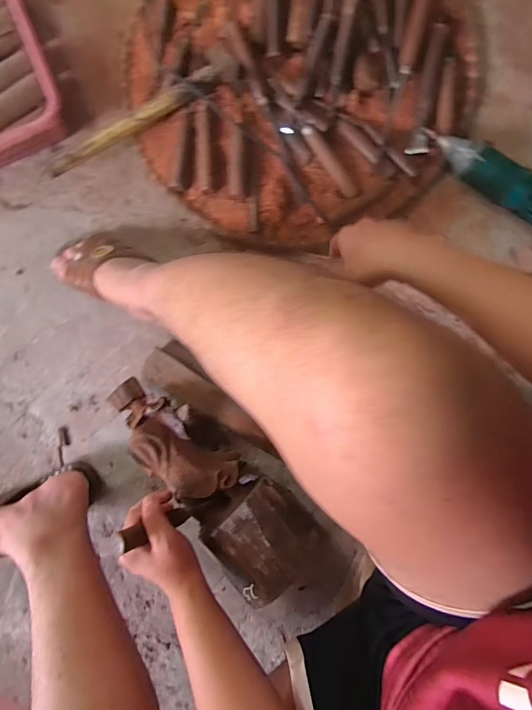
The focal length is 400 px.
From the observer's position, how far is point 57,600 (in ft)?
1.584

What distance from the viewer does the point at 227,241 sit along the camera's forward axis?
0.620m

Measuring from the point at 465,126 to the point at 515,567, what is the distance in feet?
1.938

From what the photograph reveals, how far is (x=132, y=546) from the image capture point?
1.403ft

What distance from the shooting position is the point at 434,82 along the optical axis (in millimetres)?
566

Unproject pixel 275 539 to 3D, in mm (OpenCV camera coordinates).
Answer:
(12, 237, 515)

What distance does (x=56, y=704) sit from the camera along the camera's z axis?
16.64 inches

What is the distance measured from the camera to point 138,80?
59.2cm

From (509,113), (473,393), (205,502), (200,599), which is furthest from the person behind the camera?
(509,113)

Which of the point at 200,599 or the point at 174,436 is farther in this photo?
the point at 174,436

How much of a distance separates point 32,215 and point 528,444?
70.5cm

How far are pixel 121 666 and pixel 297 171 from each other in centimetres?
69.3

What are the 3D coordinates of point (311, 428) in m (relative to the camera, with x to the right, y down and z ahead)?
(0.023, 0.038, 0.204)

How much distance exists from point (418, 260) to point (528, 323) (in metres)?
0.113

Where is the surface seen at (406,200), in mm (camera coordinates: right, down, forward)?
(208, -230, 594)

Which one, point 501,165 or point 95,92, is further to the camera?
point 95,92

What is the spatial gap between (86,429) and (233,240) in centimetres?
37.4

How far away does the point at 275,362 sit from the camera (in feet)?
0.722

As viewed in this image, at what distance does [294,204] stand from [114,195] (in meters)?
0.284

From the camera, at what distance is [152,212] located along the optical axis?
0.631 m

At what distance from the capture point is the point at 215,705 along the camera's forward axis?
397 mm

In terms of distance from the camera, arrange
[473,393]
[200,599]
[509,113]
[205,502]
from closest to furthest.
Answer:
[473,393] < [200,599] < [205,502] < [509,113]

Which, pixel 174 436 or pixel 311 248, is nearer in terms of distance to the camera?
pixel 174 436
